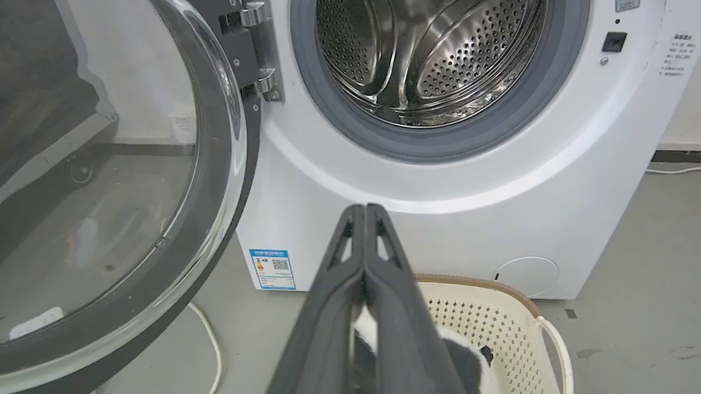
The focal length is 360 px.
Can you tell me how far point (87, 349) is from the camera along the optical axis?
9.75 inches

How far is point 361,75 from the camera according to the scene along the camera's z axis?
30.11 inches

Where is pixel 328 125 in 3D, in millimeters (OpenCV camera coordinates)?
(-30, -96, 482)

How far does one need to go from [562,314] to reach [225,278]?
26.50 inches

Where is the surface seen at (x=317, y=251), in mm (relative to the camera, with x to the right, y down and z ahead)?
(-55, 93, 603)

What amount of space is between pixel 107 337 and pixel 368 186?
356mm

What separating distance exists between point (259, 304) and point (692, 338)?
798 mm

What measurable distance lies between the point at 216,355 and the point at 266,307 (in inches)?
4.58

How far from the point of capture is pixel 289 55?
1.413 feet

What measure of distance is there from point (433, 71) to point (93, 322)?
2.245ft

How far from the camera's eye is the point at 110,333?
26.2cm

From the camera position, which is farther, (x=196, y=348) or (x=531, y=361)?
(x=196, y=348)

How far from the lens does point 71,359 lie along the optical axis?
0.781 ft

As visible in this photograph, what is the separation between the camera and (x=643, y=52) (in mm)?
367

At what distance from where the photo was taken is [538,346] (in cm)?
45.4

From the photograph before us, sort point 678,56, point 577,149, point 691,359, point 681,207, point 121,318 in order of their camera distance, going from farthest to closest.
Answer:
point 681,207 > point 691,359 > point 577,149 > point 678,56 > point 121,318

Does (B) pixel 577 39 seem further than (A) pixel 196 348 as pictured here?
No

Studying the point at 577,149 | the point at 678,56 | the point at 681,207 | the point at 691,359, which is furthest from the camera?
the point at 681,207

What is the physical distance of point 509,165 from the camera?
48.3 centimetres

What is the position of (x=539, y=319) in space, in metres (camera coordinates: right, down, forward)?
(0.254, 0.165, 0.456)

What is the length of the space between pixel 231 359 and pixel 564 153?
61.4 centimetres

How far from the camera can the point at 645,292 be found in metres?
0.65

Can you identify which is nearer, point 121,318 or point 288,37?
point 121,318
